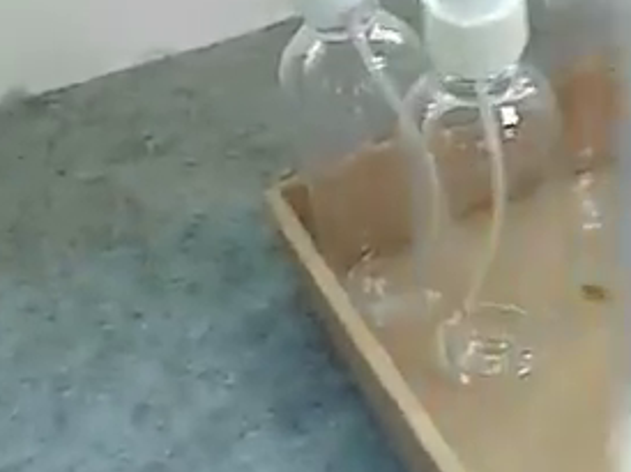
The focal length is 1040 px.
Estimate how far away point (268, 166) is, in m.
0.397
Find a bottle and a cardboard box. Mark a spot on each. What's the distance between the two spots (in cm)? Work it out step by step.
Bottle: at (484, 111), depth ~ 24.3 cm
Cardboard box: at (505, 457), depth ~ 28.9 cm
Gap across the image ~ 8.5 cm
Depth gap = 28.9 - 24.3 = 4.6 cm
Distance = sqrt(gap across the image**2 + depth gap**2) = sqrt(8.5**2 + 4.6**2) = 9.7 cm
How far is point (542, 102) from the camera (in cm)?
25.2
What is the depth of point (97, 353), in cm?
34.2
